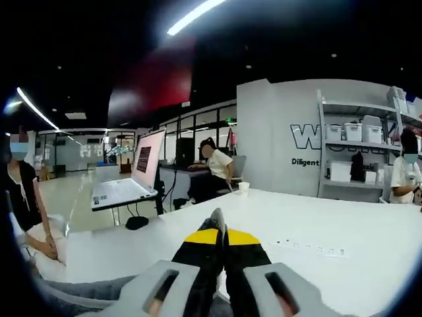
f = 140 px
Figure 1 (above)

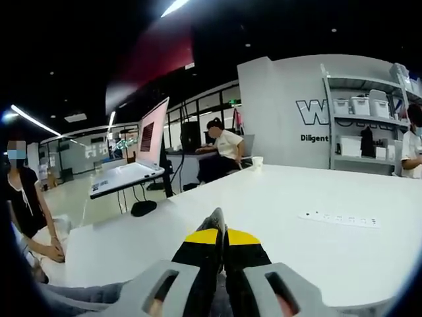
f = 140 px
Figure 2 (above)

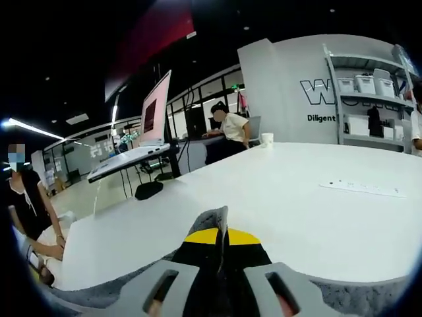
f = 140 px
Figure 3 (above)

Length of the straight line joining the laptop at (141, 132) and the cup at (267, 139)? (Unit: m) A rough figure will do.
approximately 0.7 m
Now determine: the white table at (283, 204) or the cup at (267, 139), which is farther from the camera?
the cup
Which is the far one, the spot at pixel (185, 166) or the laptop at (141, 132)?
the spot at pixel (185, 166)
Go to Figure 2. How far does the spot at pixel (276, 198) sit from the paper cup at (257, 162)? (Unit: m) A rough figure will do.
approximately 0.4 m
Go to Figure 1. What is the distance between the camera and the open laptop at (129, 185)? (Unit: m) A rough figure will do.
approximately 0.5 m
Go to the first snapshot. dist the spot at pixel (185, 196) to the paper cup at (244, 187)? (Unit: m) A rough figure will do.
approximately 1.5 m
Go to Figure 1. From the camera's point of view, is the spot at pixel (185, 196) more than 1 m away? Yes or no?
yes
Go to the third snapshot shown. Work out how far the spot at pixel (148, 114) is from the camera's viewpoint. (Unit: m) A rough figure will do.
approximately 0.5 m
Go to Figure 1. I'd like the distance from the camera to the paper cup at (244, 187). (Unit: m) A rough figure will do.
approximately 0.9 m
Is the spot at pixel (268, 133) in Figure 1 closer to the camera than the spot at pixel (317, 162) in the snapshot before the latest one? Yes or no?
no
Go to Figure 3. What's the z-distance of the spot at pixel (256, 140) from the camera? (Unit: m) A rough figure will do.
approximately 2.0 m
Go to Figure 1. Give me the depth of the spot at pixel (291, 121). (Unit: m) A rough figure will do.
approximately 2.3 m
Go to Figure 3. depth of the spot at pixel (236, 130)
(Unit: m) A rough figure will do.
approximately 2.0 m
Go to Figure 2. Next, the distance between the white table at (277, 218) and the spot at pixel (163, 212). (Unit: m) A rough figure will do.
approximately 0.3 m
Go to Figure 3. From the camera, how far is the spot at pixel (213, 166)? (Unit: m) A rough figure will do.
approximately 0.6 m
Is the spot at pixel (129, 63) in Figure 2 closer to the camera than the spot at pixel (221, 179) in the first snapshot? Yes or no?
yes
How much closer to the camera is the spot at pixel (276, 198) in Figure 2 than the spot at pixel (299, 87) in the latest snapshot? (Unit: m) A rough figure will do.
1.4 m
